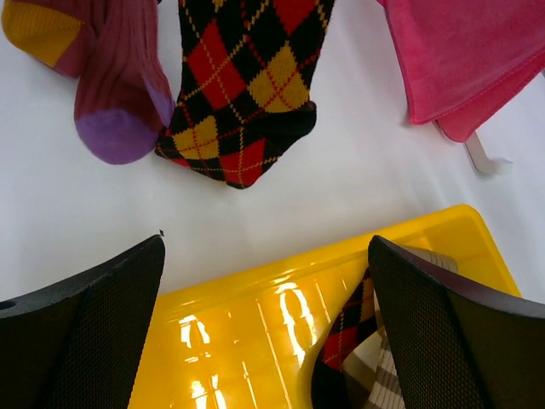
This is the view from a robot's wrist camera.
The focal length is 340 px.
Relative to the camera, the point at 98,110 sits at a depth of 27.5 centimetres.
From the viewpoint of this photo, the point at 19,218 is 24.4 centimetres away.
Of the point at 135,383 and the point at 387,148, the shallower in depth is the point at 135,383.
